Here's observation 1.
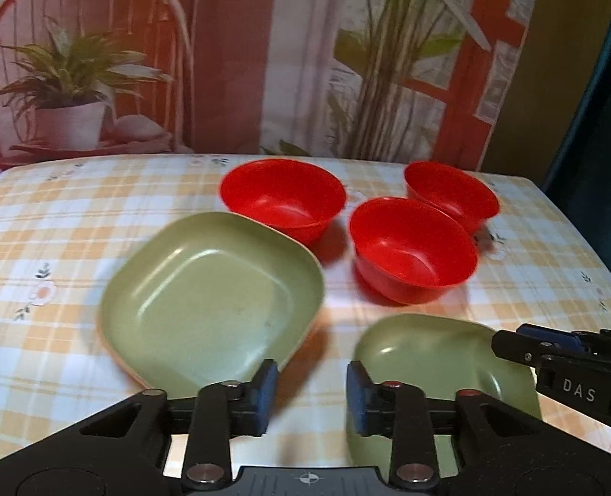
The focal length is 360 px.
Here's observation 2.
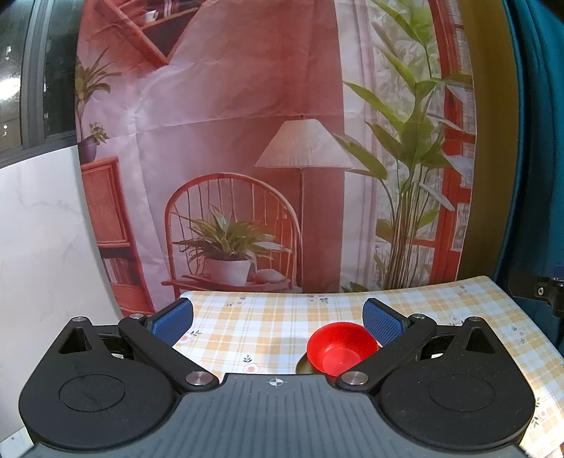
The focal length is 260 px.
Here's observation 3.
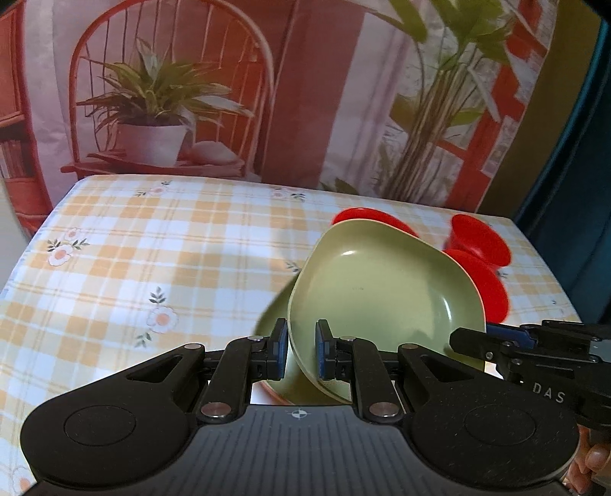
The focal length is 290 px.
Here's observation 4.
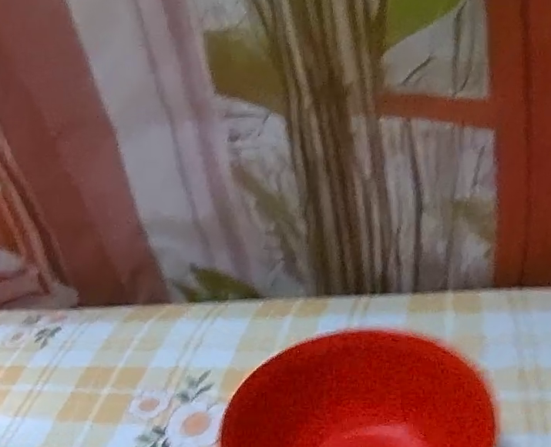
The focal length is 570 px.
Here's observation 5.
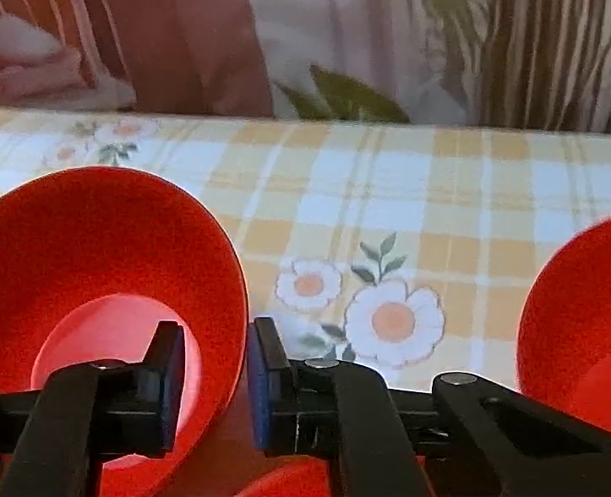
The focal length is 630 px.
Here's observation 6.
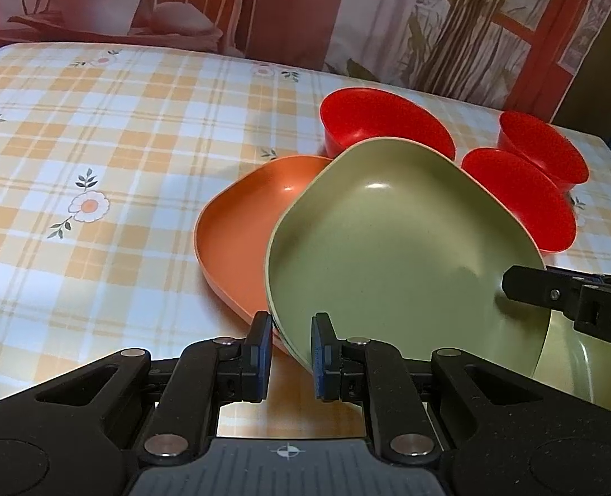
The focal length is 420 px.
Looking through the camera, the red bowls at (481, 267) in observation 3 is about 33 centimeters away.
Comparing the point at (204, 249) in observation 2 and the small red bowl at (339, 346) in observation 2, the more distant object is the point at (204, 249) in observation 2.
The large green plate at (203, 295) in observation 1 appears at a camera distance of 27 centimeters.
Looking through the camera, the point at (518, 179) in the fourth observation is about 38 centimeters away.
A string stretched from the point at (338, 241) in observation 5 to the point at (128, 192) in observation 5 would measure 12 centimeters.
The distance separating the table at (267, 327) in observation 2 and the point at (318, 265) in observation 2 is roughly 27 centimeters.
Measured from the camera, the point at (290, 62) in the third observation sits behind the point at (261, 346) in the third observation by 28 centimeters.
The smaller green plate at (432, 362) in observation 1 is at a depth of 24 centimeters.
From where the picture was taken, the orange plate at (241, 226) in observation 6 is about 29 centimeters away.
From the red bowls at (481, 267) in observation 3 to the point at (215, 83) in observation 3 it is 50 centimeters.
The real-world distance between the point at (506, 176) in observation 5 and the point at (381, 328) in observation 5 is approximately 11 centimeters.
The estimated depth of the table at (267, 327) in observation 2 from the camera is 58 centimeters.
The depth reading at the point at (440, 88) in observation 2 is 52 centimeters.
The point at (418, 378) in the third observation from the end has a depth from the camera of 26 centimeters.
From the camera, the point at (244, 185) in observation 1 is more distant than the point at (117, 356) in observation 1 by 15 centimeters.
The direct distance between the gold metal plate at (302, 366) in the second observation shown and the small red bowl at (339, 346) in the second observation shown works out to 8 centimeters.
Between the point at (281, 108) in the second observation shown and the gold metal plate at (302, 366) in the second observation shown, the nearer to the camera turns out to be the gold metal plate at (302, 366) in the second observation shown.
